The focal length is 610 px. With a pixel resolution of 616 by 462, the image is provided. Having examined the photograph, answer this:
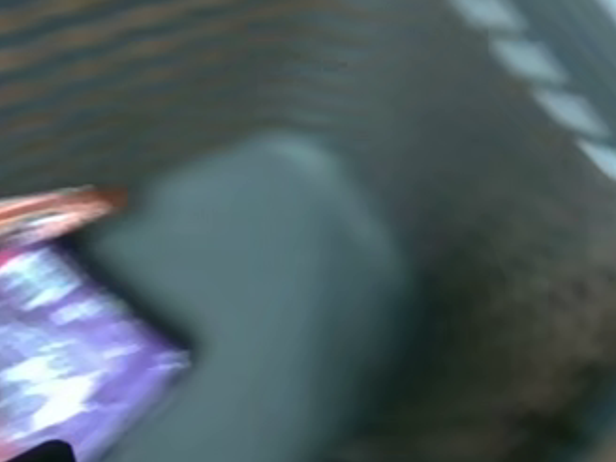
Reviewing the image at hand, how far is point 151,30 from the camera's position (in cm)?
32.3

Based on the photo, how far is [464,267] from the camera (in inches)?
16.28

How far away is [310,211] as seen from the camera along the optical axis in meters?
0.479

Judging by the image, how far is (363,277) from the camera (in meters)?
0.465

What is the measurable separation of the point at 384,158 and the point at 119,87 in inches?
7.24

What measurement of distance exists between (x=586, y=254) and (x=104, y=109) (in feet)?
0.899

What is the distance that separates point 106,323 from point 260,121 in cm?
18.9

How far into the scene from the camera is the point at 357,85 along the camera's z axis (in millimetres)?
414

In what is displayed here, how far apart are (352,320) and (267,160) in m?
0.142

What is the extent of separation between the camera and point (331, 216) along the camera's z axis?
0.480 m

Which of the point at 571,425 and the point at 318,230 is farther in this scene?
the point at 318,230

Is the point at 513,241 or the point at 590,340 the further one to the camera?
the point at 513,241

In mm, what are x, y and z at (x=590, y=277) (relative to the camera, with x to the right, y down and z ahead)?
(148, 24, 304)

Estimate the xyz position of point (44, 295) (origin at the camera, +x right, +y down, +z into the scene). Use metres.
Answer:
(-0.148, 0.037, 0.361)

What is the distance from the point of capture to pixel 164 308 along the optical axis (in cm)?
42.7

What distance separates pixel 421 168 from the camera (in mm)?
406

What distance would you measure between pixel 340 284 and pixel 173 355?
0.143 m

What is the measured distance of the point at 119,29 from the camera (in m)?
0.310

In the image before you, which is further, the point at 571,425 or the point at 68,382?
the point at 68,382

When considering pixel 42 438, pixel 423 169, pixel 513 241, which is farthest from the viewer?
pixel 423 169

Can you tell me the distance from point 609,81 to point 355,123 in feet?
0.686

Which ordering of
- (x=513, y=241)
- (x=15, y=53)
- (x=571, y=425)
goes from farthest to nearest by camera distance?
(x=513, y=241)
(x=15, y=53)
(x=571, y=425)

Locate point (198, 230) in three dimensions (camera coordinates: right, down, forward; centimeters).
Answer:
(-7.8, 0.0, 45.4)
